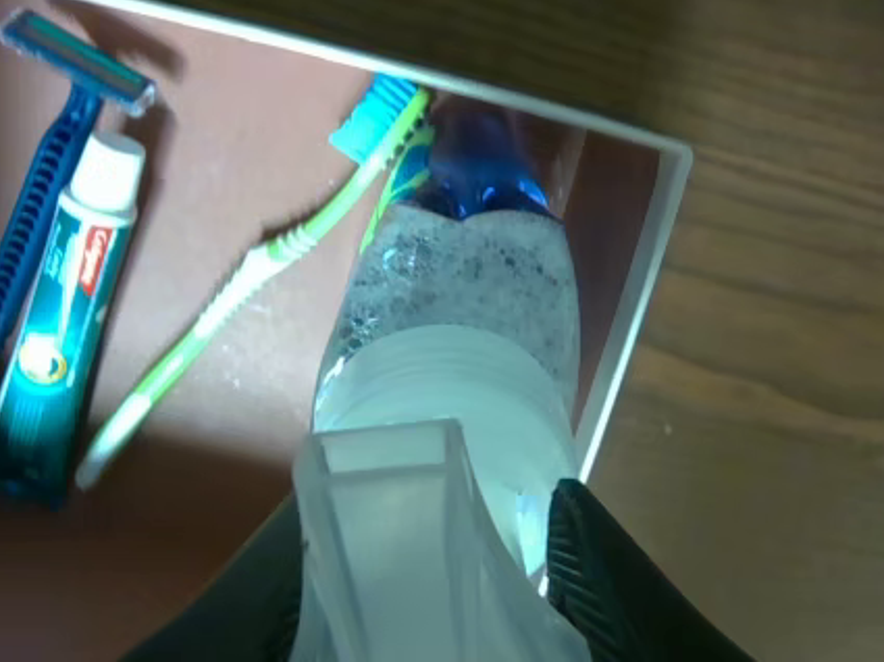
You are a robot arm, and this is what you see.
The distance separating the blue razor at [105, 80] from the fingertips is 16.1 centimetres.
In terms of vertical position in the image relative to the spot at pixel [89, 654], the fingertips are further up.
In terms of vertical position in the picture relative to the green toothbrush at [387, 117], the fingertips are further down.
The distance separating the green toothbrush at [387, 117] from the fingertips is 13.3 centimetres.
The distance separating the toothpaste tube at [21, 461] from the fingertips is 20.5 centimetres.
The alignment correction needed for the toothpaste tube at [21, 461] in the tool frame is 14.8 centimetres to the left and 8.2 centimetres down.
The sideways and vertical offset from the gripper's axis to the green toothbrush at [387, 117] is 1.7 centimetres to the left and 3.4 centimetres up.
